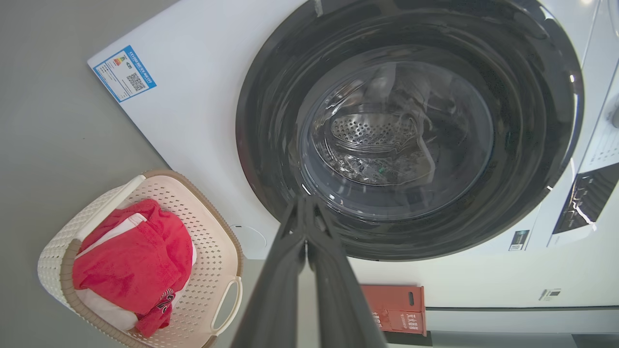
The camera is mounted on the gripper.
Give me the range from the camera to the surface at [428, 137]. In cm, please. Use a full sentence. Relative to the camera, the surface at [428, 137] sits at a depth of 40.2 cm.
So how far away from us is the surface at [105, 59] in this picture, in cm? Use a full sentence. The z-distance from the camera to the surface at [105, 59] is 41.5 cm.
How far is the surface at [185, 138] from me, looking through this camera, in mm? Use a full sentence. The surface at [185, 138] appears at a camera distance of 484 mm.
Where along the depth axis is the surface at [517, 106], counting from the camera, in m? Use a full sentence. From the viewpoint of this photo, the surface at [517, 106] is 0.291 m away.
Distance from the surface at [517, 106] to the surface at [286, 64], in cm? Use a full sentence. The 3D distance between the surface at [286, 64] and the surface at [517, 106] comes to 30.2 cm.
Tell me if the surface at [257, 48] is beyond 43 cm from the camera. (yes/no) no
